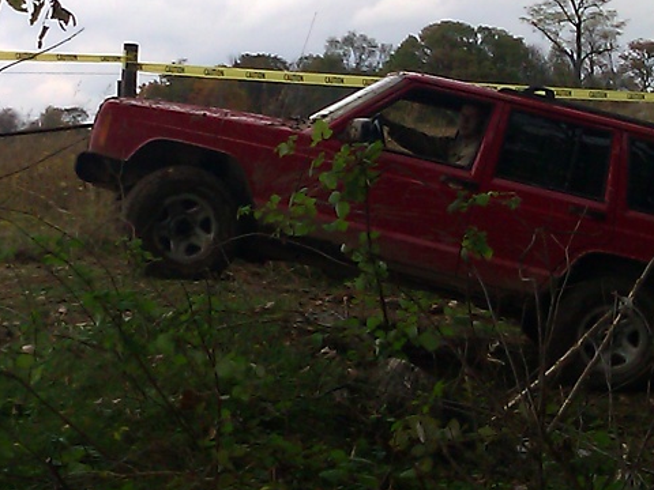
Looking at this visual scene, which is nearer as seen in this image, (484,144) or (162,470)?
(162,470)

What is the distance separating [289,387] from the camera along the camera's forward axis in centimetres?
561

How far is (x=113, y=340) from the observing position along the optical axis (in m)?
4.36

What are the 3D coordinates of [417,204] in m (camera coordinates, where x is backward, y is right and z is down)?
(-7.60, 0.55, -0.25)

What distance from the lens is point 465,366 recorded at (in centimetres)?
379

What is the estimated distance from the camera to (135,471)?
4358 millimetres

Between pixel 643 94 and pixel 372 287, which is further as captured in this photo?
pixel 643 94

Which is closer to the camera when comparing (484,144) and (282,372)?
(282,372)

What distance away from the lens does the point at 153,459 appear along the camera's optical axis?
4.68 m

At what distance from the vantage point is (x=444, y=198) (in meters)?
7.59

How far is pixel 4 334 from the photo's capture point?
6.54 m

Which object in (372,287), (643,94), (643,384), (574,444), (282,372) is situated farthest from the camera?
(643,94)

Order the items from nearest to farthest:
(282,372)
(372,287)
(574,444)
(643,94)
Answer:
(574,444), (372,287), (282,372), (643,94)

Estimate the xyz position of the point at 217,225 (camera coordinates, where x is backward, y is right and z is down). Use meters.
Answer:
(-7.88, -0.70, -0.13)

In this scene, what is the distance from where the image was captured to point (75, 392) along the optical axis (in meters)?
5.63

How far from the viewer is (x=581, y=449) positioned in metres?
4.27

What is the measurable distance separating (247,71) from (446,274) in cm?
489

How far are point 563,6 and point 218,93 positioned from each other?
331cm

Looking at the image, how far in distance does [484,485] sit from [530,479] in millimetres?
156

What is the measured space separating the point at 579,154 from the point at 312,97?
185 inches

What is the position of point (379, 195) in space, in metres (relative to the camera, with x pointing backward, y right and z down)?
(-7.63, 0.32, -0.30)

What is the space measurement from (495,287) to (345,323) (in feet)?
9.33

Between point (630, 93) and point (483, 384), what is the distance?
32.9ft
